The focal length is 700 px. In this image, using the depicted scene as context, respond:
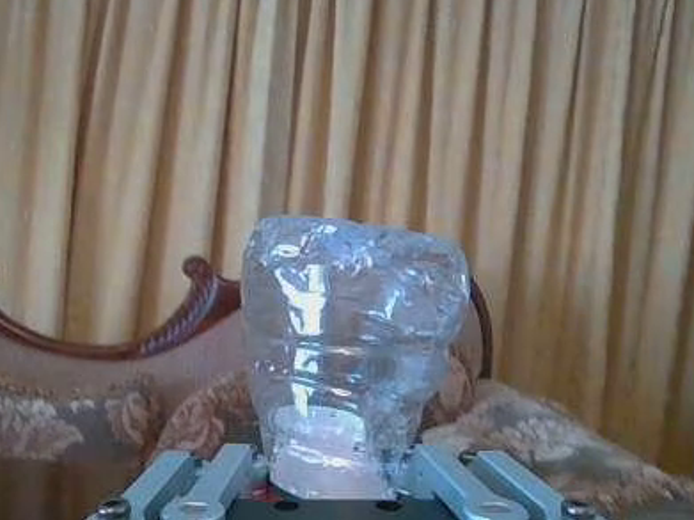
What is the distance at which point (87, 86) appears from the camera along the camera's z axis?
2.282 meters

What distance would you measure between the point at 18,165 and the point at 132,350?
0.910 meters

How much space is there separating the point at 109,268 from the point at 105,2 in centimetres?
89.8

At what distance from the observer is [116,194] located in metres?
2.325

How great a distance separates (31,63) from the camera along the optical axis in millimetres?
2267

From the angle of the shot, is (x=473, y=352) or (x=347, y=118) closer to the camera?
(x=473, y=352)

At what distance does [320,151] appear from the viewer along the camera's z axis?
2417 millimetres

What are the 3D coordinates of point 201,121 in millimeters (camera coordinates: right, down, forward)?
(-494, -468, 2333)

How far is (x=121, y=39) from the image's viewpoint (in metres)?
2.314

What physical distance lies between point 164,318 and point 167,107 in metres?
0.722

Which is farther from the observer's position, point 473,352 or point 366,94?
point 366,94

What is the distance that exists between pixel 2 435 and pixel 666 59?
2448 mm

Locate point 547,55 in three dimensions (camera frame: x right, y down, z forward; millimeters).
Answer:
(694, -711, 2503)

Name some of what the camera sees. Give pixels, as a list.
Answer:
- clear bottle (354, 338)

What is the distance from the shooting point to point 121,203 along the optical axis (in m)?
2.320

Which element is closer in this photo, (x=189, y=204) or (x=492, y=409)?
(x=492, y=409)

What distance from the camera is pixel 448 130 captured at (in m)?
2.476

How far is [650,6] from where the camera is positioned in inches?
100.16
